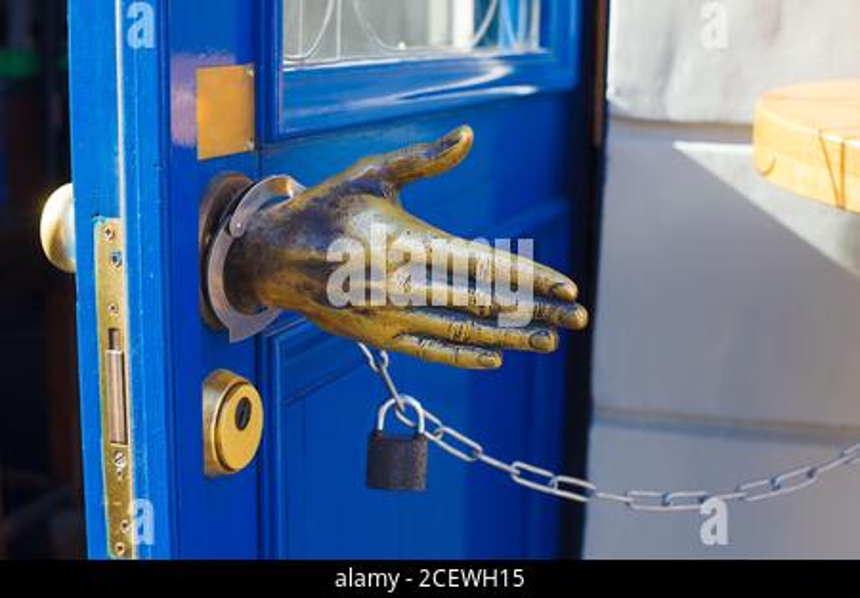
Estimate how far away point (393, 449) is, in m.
1.137
